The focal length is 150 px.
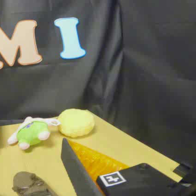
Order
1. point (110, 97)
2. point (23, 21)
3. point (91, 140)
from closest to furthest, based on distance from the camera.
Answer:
point (91, 140) → point (23, 21) → point (110, 97)

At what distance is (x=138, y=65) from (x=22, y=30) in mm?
828

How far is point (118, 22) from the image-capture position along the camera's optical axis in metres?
1.038

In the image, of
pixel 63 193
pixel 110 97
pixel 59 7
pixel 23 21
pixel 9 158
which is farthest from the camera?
pixel 110 97

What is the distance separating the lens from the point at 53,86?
0.970m

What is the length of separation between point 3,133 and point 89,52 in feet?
2.655

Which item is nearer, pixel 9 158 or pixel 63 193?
pixel 63 193

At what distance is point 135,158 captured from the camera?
1.692 ft

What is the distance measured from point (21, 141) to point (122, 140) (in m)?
0.421

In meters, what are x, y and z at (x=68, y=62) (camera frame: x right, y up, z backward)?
(-0.189, 0.274, -0.986)

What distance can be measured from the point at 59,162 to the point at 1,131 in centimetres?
43.2

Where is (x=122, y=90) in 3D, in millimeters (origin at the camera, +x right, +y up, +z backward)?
(192, 60, -1183)

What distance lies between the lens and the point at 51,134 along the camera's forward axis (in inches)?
27.31

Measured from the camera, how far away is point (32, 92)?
0.922 m

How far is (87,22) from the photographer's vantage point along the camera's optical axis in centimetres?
98.2

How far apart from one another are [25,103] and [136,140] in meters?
0.733

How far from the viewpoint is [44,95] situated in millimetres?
958

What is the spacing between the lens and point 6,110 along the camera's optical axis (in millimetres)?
877

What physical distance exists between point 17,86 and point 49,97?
22.7cm

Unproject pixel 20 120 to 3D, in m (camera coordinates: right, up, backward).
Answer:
(-0.508, -0.187, -0.917)

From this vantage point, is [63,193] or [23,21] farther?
[23,21]

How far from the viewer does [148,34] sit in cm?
90.4
